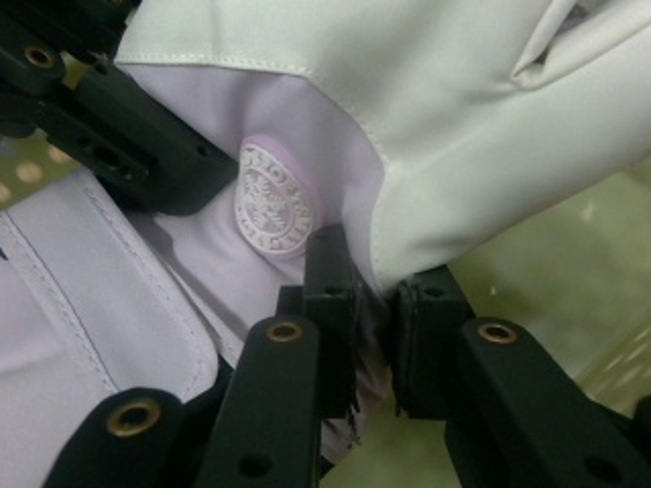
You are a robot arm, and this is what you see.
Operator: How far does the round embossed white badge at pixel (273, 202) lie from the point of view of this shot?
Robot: Approximately 4.2in.
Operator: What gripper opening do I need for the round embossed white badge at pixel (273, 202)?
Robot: Looks like 0.8in.
